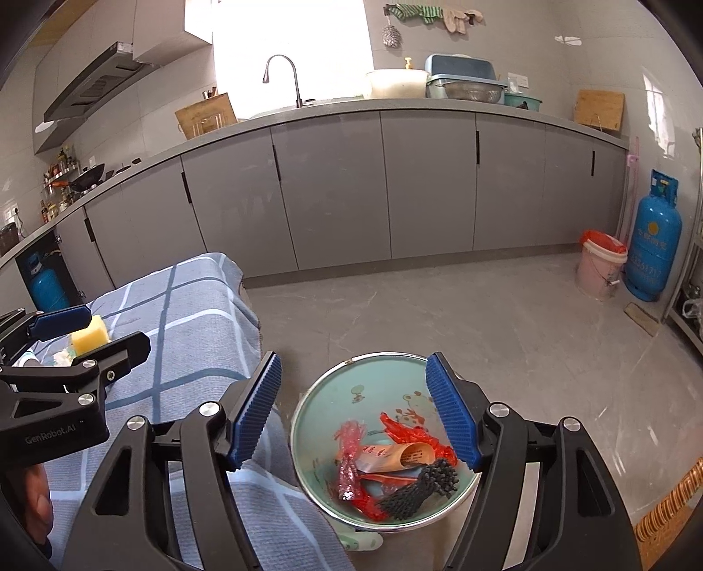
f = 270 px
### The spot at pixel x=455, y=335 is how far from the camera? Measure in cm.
89.3

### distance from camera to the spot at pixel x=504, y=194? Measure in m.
1.053

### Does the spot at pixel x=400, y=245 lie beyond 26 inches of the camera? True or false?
true

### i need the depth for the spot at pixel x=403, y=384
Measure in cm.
36.1

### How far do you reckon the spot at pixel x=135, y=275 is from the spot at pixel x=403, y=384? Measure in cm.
155.0

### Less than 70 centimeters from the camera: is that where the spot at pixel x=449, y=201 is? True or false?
false

